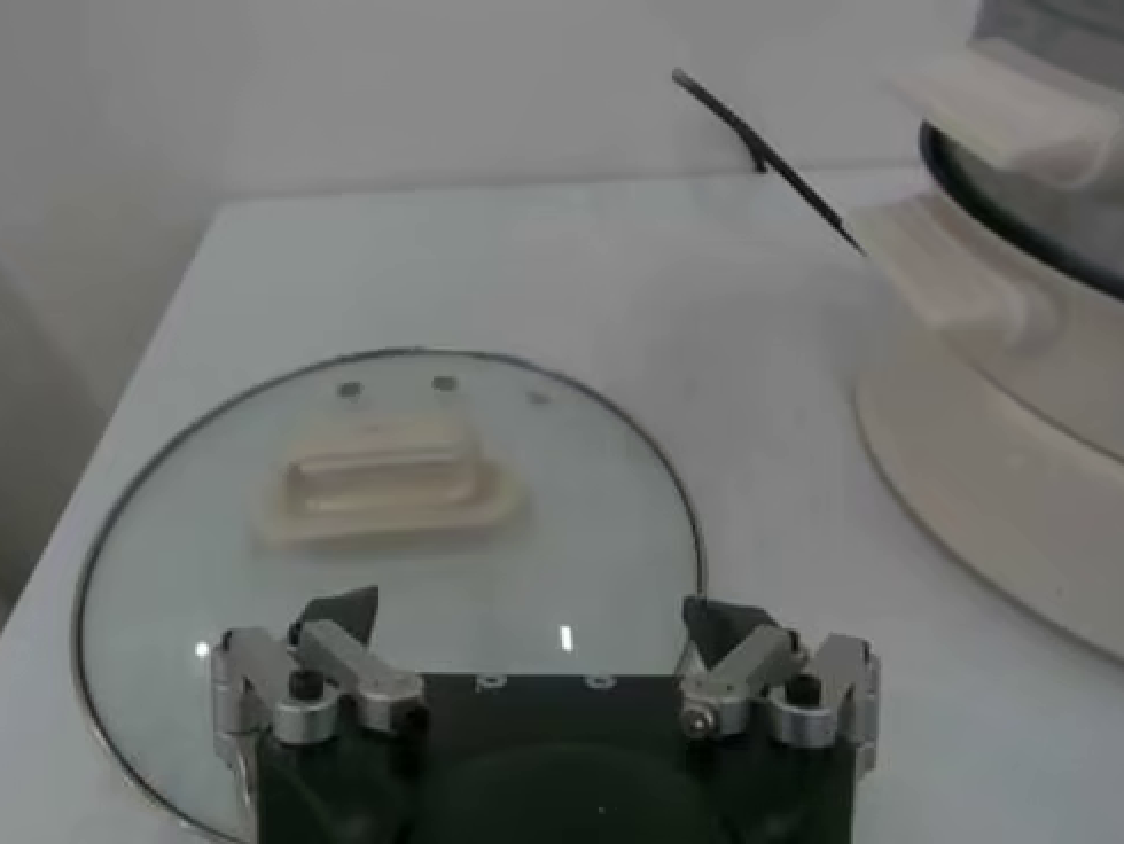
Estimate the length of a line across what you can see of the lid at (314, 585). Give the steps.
Real size ≈ 28.5 cm
Edges: (76, 676), (659, 454)
Size in pixels = √((659 − 76)² + (676 − 454)²) = 624 px
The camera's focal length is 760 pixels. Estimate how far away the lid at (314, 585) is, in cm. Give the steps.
Distance from the camera = focal length × real size ÷ size in pixels = 760 × 28.5 ÷ 624 = 34.7 cm
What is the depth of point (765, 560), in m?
0.346
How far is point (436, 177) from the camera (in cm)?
62.6
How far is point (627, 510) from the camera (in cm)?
36.4
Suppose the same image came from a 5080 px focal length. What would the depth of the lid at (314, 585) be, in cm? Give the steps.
Distance from the camera = focal length × real size ÷ size in pixels = 5080 × 28.5 ÷ 624 = 232.0 cm
